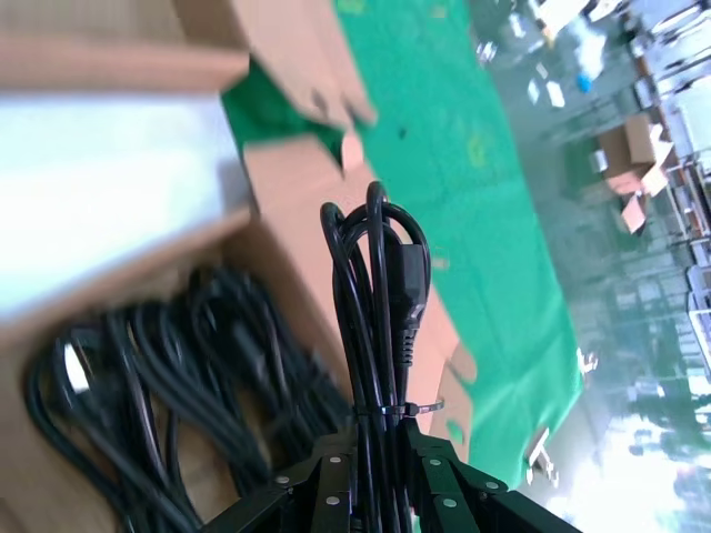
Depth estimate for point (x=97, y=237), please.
26.7 centimetres
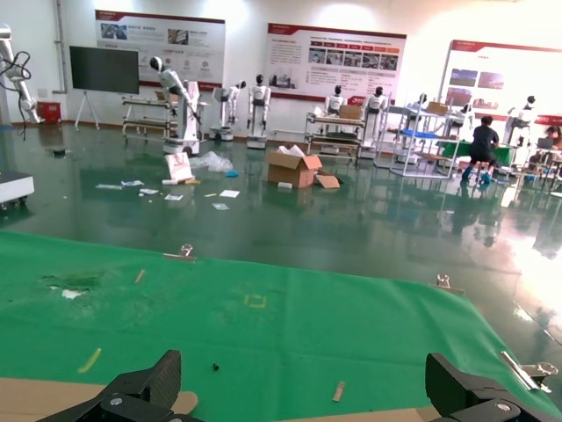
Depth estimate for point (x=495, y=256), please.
330.6 centimetres
